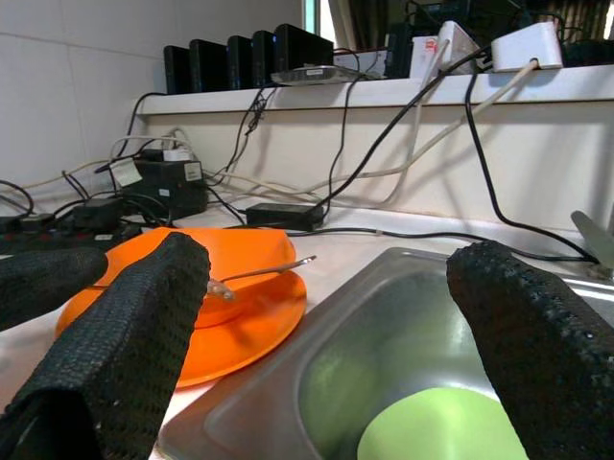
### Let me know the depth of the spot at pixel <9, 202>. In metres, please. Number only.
0.697

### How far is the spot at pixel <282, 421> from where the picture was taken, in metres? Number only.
0.250

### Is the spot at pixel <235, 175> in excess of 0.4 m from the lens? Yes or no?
Yes

